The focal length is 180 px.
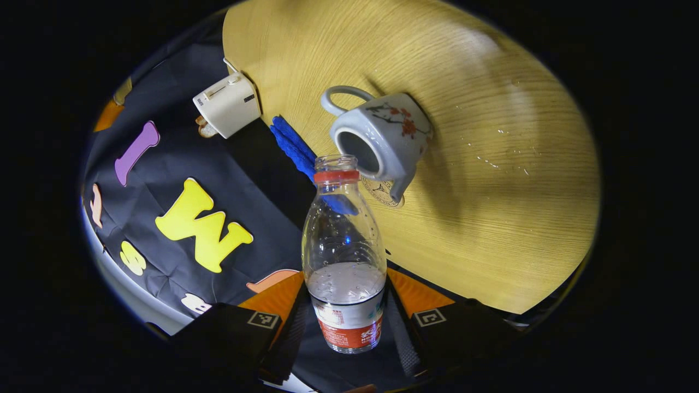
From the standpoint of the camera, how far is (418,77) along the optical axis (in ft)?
0.269

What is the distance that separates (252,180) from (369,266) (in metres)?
0.550

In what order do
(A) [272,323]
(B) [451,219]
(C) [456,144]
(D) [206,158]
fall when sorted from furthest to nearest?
(D) [206,158] → (B) [451,219] → (C) [456,144] → (A) [272,323]

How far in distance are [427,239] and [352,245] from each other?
0.237m

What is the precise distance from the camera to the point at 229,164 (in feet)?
1.556

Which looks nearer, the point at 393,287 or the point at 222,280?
the point at 393,287

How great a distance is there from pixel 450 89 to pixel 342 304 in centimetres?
16.5

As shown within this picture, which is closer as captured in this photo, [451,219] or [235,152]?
[451,219]

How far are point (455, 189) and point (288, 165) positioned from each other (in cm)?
53.6

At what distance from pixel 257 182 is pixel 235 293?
0.558 metres

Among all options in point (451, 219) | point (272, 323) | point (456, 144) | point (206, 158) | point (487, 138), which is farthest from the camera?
point (206, 158)

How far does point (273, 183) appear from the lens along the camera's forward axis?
0.548m

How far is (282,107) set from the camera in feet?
0.987

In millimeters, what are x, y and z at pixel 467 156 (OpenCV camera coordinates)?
(90, -37, 105)

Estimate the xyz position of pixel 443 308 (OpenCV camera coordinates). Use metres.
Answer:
(0.050, 0.064, 0.064)

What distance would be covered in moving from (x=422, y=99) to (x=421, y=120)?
0.90 inches

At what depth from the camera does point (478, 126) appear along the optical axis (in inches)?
3.12

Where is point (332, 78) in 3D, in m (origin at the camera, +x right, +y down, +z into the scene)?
(-0.016, -0.144, 0.139)

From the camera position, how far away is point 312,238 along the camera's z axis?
10.0 centimetres

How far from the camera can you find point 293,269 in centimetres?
60.5

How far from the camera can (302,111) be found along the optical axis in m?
0.253

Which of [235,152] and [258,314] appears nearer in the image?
[258,314]

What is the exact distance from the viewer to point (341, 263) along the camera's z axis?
94 mm
